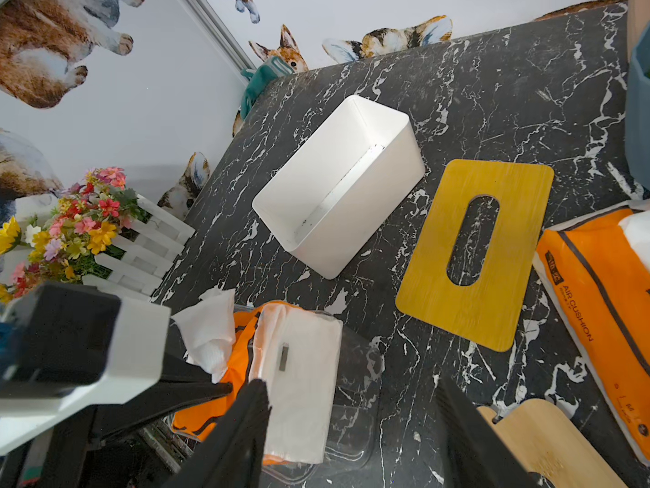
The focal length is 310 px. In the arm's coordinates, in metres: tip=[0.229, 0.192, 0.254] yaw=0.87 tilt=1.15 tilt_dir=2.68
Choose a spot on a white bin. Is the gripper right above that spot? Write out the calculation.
White bin: pixel (357, 184)
Going straight down, the gripper lands at: (479, 437)
Offset right in the image ≈ -0.073 m
Offset up in the image ≈ 0.230 m
Image right, in the arm's axes = (cos(yaw), sin(yaw)) = (cos(0.87), sin(0.87)) = (0.645, 0.764)
Image up, in the arm's axes = (-sin(yaw), cos(yaw)) = (-0.764, 0.645)
Move = offset right * image right + offset up * image up = -0.073 * (0.645, 0.764) + 0.230 * (-0.764, 0.645) = (-0.223, 0.093) m
Target = tip + move = (0.229, 0.192) + (-0.223, 0.093) = (0.006, 0.285) m
Length of the move = sqrt((-0.223)^2 + 0.093^2) = 0.242 m
Lined up (within 0.02 m)? 0.242 >= 0.02, so no
